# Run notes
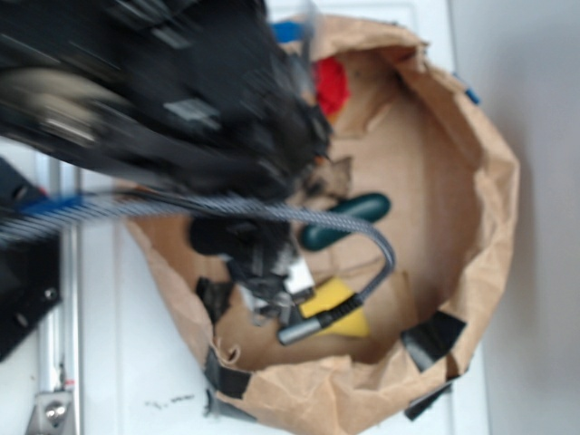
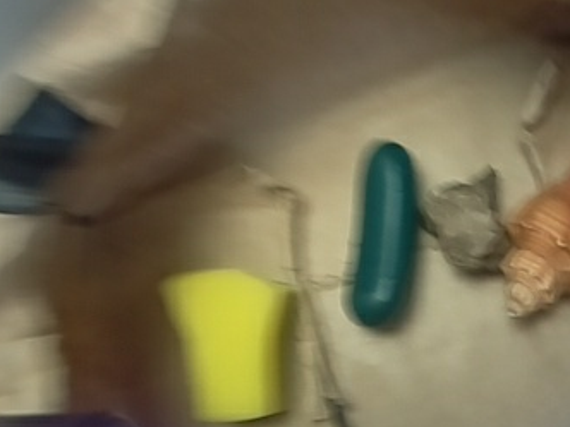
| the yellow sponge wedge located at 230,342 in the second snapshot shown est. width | 38 millimetres |
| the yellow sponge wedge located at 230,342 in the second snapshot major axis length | 54 millimetres |
